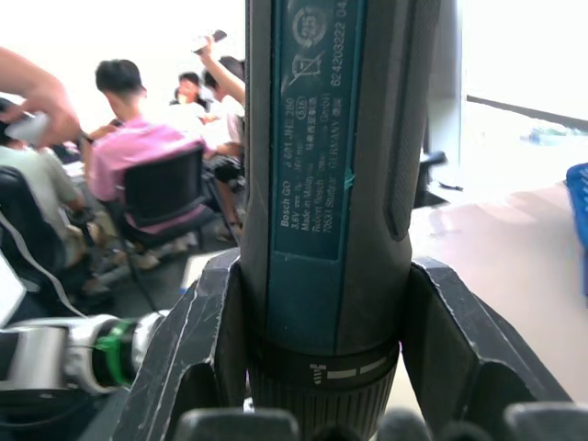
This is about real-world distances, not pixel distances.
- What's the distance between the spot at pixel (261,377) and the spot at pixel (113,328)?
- 33.5 cm
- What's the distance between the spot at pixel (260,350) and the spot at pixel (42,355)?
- 33.8 cm
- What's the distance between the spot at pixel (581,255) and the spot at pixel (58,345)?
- 63.6 cm
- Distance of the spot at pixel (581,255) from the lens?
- 48.5 cm
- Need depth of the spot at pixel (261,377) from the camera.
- 8.3 cm
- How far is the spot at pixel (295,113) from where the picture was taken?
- 6.0 cm
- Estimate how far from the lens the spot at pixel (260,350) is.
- 7.8 cm
